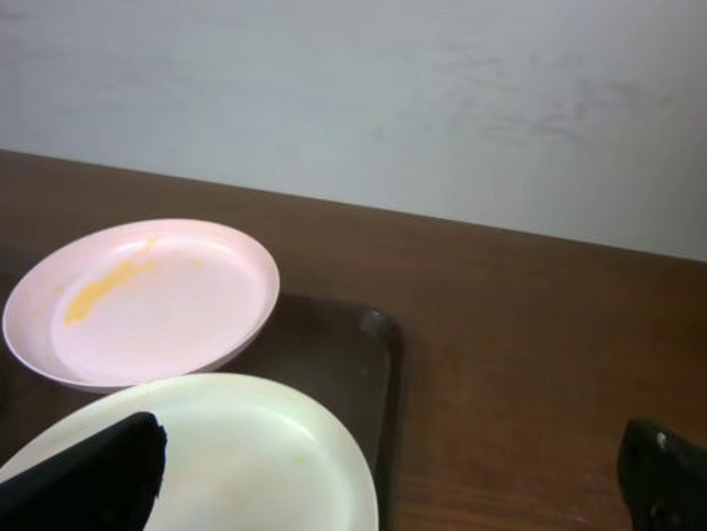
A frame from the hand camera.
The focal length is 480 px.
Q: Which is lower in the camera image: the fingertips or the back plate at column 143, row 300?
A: the fingertips
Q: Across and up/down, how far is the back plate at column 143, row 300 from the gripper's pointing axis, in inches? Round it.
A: 8 to the left; 4 down
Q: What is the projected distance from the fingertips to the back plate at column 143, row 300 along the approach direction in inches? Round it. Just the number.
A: 10
